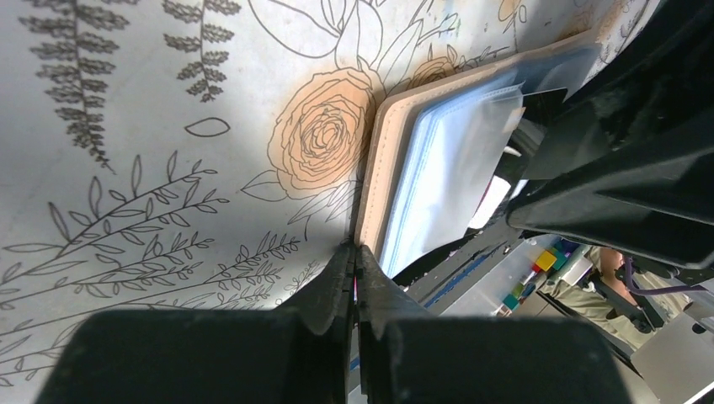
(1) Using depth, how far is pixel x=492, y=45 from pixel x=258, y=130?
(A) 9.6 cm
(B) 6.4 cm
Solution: A
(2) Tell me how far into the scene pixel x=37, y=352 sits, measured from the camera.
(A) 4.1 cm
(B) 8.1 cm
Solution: B
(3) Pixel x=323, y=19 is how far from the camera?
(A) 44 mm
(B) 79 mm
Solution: B
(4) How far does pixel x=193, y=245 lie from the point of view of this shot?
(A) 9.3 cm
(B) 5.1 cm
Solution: A
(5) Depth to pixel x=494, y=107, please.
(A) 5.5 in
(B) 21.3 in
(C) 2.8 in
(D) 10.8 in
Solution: A
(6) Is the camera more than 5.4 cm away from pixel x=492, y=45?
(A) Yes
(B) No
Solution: A
